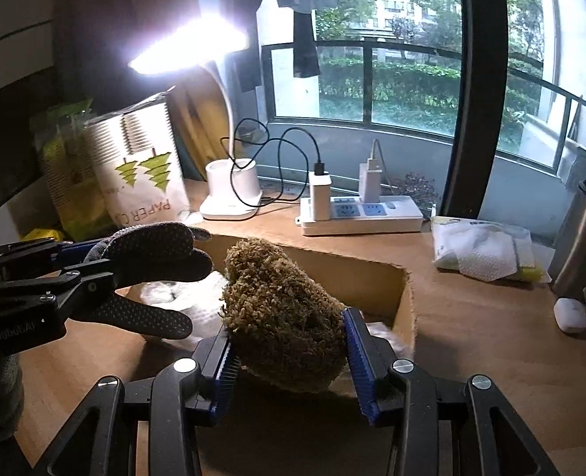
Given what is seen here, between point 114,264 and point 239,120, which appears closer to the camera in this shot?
point 114,264

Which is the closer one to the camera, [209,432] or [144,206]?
[209,432]

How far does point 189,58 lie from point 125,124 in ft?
0.476

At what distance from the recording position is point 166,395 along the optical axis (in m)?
0.061

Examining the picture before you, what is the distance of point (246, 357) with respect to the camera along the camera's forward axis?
92 millimetres

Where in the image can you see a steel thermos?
[584, 233]

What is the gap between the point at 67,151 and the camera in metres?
0.322

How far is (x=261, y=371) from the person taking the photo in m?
0.092

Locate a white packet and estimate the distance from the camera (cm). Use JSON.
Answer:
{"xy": [487, 250], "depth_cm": 29.2}

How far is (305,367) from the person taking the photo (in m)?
0.092

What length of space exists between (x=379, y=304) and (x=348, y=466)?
0.531ft

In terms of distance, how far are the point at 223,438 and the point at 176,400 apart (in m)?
0.174

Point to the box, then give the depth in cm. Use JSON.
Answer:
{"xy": [368, 281], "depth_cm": 25.8}

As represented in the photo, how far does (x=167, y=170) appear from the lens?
1.253 ft

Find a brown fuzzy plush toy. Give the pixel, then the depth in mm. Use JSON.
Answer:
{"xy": [280, 308], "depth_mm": 97}

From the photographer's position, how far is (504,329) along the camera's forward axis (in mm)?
230

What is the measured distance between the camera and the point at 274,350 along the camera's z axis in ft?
0.293

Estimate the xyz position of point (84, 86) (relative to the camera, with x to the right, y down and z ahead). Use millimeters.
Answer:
(-400, -292, 342)

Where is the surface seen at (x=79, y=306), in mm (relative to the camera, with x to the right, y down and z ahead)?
(-113, 35, 107)

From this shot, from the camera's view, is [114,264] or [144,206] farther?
[144,206]

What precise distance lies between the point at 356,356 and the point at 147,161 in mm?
394

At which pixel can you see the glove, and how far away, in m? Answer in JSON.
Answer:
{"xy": [152, 250], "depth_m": 0.140}
